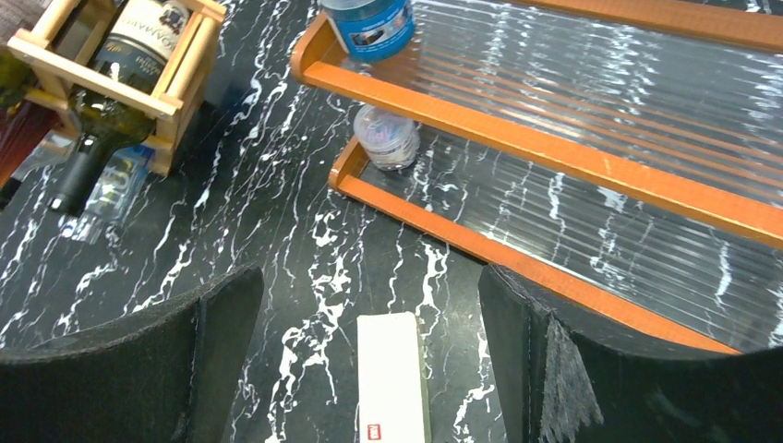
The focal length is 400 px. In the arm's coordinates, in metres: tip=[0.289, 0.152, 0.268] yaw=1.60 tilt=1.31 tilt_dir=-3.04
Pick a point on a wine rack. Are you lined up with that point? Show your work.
Wine rack: at (170, 105)
Where the gripper would land, going straight down: (459, 350)
Offset right in the picture ≈ -0.224 m
Offset up in the picture ≈ 0.206 m
Picture right, in the arm's axes = (cos(yaw), sin(yaw)) = (cos(1.60), sin(1.60)) = (-0.029, 1.000)
Picture up, in the arm's axes = (-sin(yaw), cos(yaw)) = (-1.000, -0.029)
Move = offset right · picture right + offset up · picture up = -0.224 · (-0.029, 1.000) + 0.206 · (-1.000, -0.029) = (-0.200, -0.230) m
Goal = tip + move = (0.289, 0.152) + (-0.200, -0.230) = (0.089, -0.078) m
Distance to move = √((-0.200)² + (-0.230)²) = 0.305 m
Lined up (within 0.02 m)? 0.305 ≥ 0.02, so no
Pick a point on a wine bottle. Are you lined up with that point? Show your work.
Wine bottle: at (137, 48)
Where the gripper would land, going straight down: (459, 350)
Offset right in the picture ≈ -0.263 m
Offset up in the picture ≈ 0.271 m
Picture right, in the arm's axes = (cos(yaw), sin(yaw)) = (cos(1.60), sin(1.60)) = (-0.029, 1.000)
Picture up, in the arm's axes = (-sin(yaw), cos(yaw)) = (-1.000, -0.029)
Move = offset right · picture right + offset up · picture up = -0.263 · (-0.029, 1.000) + 0.271 · (-1.000, -0.029) = (-0.263, -0.271) m
Goal = tip + move = (0.289, 0.152) + (-0.263, -0.271) = (0.026, -0.119) m
Distance to move = √((-0.263)² + (-0.271)²) = 0.378 m
Lined up (within 0.02 m)? 0.378 ≥ 0.02, so no
